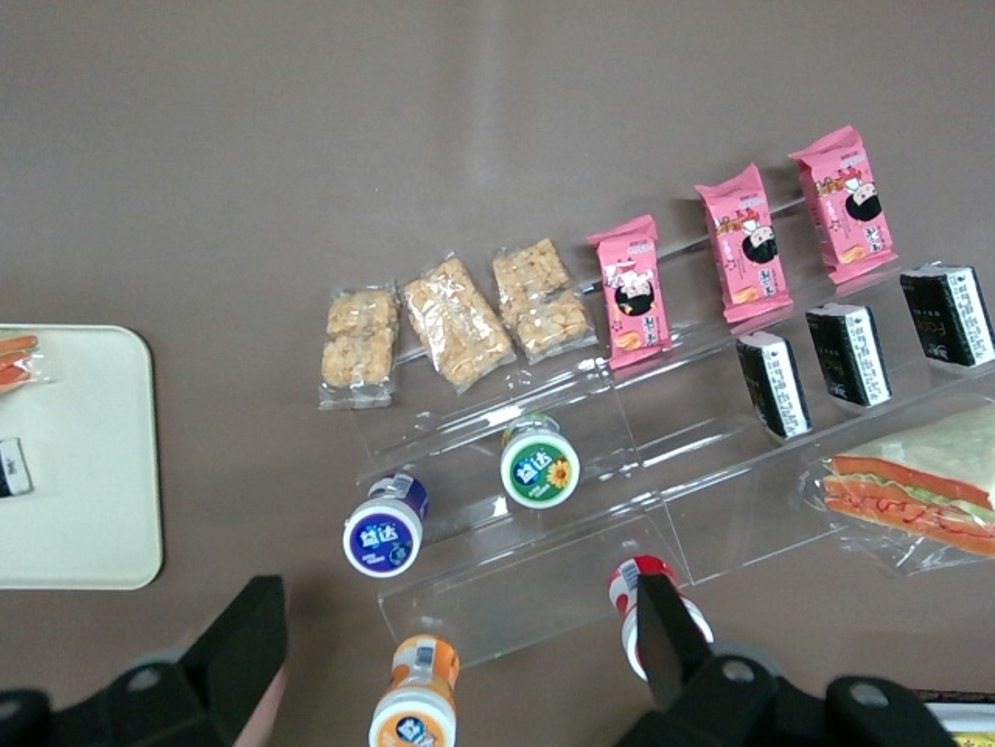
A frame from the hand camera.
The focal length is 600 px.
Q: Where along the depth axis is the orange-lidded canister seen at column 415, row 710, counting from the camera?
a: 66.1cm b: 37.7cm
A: b
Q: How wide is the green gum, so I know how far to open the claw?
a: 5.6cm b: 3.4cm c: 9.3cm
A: a
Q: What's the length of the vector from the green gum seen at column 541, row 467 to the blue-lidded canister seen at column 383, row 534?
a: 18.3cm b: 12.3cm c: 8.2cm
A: b
